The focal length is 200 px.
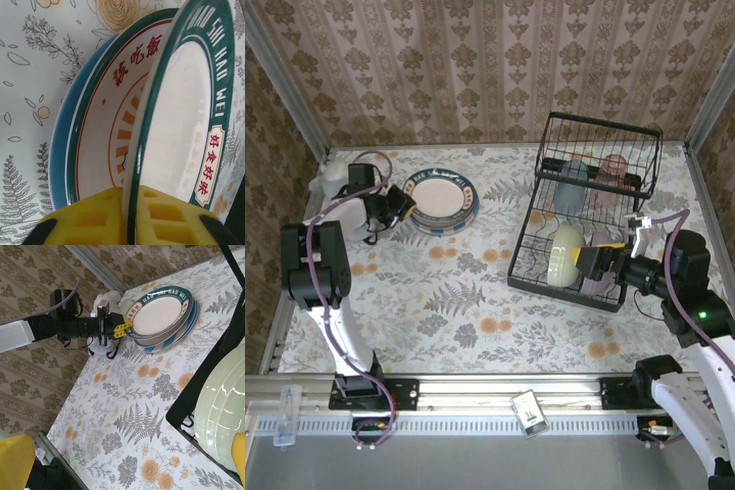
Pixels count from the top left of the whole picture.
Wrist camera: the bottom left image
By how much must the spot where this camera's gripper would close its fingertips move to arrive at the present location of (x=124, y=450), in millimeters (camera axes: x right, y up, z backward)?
(-1, -154, -361)

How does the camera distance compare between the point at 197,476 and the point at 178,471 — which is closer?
the point at 197,476

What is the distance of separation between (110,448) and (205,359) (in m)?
0.315

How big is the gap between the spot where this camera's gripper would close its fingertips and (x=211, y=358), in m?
0.279

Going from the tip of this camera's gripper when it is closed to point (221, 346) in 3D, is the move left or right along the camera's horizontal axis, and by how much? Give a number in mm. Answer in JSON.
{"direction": "right", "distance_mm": 160}

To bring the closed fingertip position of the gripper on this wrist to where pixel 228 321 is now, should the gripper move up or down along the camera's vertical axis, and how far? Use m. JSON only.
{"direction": "up", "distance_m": 0.135}

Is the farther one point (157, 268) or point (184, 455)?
point (157, 268)

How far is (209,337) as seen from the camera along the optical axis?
439 mm

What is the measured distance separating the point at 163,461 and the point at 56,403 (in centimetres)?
59.8

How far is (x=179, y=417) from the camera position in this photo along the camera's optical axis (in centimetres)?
33.8

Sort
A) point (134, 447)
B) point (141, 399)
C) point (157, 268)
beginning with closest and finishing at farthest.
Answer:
point (134, 447), point (141, 399), point (157, 268)

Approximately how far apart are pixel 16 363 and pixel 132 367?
0.454 m

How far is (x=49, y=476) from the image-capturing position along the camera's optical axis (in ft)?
1.646

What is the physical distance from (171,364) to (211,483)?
263 millimetres

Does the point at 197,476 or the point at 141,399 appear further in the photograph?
the point at 141,399

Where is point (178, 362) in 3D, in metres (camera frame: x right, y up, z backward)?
(0.133, 0.013, -0.468)

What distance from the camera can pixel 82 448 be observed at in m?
0.569

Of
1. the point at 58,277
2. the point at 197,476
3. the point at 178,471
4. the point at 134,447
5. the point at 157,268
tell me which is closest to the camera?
the point at 197,476

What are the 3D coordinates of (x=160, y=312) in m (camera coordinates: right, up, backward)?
(0.108, 0.157, -0.562)

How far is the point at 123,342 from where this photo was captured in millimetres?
697

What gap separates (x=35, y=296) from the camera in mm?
774

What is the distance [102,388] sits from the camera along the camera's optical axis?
0.651m

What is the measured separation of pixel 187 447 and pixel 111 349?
16.73 inches

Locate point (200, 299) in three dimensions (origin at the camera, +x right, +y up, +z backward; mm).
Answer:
(209, 182, -521)

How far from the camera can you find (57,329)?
1.635 feet

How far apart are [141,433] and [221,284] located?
41.9 centimetres

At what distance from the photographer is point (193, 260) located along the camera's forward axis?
0.652m
